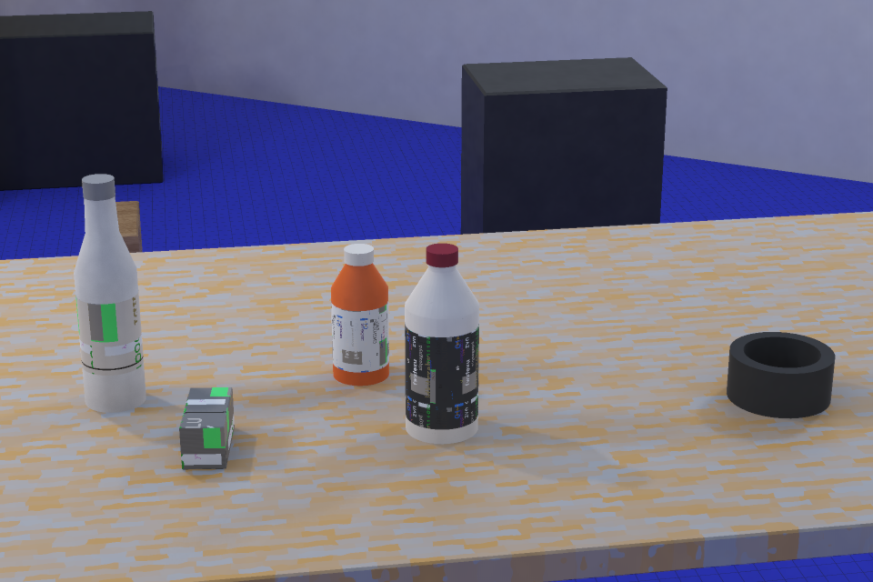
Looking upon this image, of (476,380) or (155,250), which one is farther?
(155,250)

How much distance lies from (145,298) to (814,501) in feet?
2.695

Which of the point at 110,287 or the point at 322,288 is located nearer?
the point at 110,287

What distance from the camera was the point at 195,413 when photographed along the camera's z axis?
4.887ft

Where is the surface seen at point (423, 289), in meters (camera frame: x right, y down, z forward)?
(-0.012, -0.001, 1.491)

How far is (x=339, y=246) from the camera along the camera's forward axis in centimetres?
202.8

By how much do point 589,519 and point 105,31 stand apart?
314.2 cm

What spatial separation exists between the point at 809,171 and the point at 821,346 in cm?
293.6

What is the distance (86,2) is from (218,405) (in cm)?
412.3

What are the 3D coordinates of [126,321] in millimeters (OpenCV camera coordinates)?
(-299, 29, 1563)

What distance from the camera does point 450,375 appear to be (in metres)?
1.501

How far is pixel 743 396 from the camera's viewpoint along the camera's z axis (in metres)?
1.592

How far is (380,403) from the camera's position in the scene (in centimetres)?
160.9

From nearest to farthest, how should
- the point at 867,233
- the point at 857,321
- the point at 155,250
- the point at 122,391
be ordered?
1. the point at 122,391
2. the point at 857,321
3. the point at 867,233
4. the point at 155,250

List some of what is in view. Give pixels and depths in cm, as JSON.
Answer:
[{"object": "box", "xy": [206, 428], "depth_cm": 146.3}]

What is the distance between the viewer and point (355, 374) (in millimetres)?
1642

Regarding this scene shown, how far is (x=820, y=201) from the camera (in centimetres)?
424.6

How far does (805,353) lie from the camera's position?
1.634m
